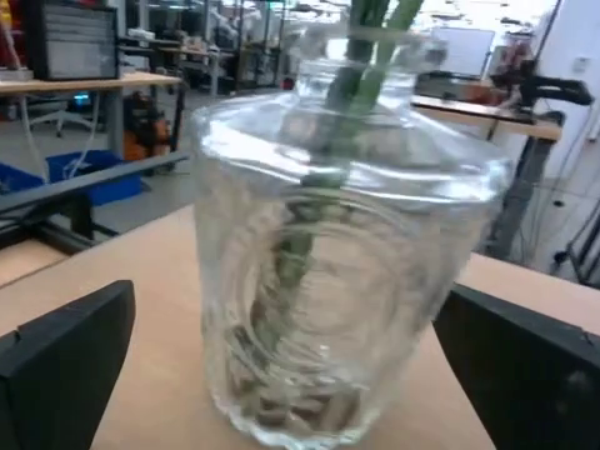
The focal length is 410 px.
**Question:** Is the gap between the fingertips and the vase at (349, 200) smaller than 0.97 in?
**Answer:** Nope

